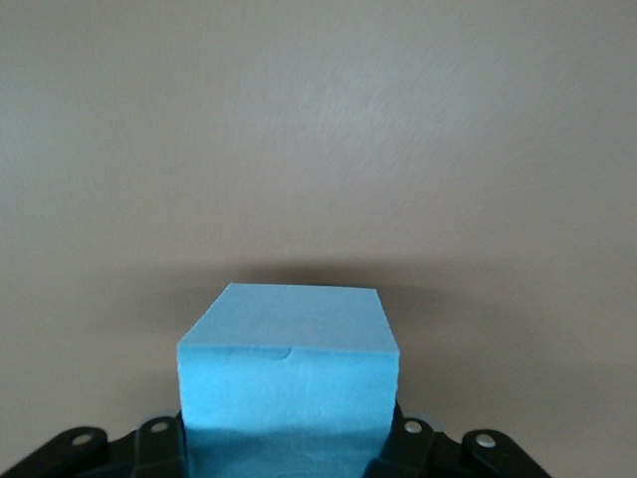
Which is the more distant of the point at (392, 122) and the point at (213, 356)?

the point at (392, 122)

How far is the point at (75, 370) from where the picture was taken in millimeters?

189 mm

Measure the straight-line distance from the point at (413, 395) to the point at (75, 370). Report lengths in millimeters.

166 mm

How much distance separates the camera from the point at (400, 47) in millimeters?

159 mm

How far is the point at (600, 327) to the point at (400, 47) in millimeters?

154 mm

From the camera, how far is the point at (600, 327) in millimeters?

175 mm

